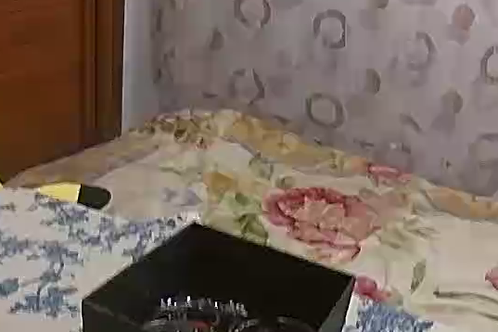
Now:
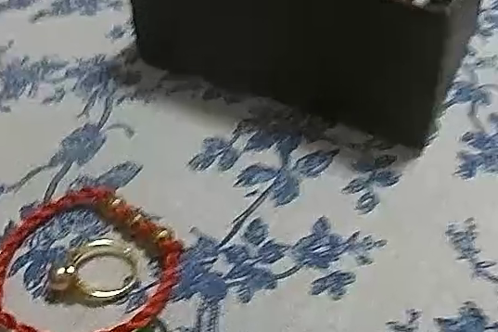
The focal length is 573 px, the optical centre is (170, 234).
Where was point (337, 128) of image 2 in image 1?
out of view
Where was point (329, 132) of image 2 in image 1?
out of view
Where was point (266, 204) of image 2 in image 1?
out of view
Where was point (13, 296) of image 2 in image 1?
out of view
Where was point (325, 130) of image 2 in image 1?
out of view
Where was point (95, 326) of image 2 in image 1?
out of view
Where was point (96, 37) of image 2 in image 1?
out of view
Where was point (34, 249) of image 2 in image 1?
out of view
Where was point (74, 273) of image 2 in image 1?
out of view
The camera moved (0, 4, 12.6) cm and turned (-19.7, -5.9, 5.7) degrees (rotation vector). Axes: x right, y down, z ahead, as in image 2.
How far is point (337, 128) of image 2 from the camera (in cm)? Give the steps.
Match in image 1: out of view, so can't triangulate
Estimated depth ~ 20.5 cm
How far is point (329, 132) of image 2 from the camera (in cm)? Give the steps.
Match in image 1: out of view, so can't triangulate
Estimated depth ~ 20.4 cm
